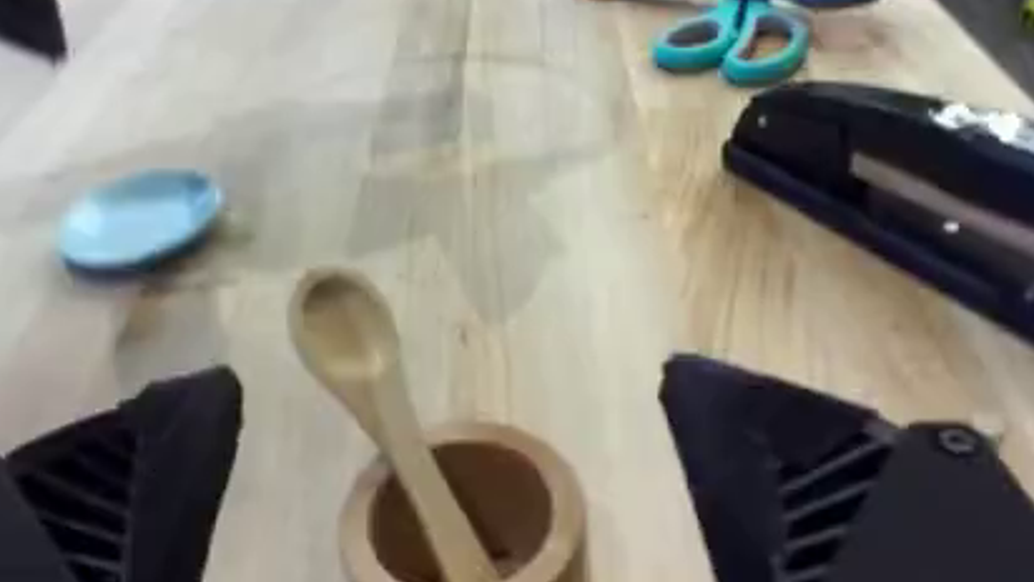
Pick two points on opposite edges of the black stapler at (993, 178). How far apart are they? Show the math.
Physical size: about 6.2 cm
Edges: (936, 284), (1025, 119)
Size in the image = sqrt((1025 - 936)^2 + (284 - 119)^2) = 187 px
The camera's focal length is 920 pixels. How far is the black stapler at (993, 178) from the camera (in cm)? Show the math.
Depth = focal length * physical size / size in the image = 920 * 6.2 / 187 = 30.5 cm
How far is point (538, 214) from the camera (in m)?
0.408
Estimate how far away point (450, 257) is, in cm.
39.2
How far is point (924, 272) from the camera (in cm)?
33.4
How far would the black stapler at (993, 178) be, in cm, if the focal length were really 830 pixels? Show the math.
Depth = focal length * physical size / size in the image = 830 * 6.2 / 187 = 27.5 cm
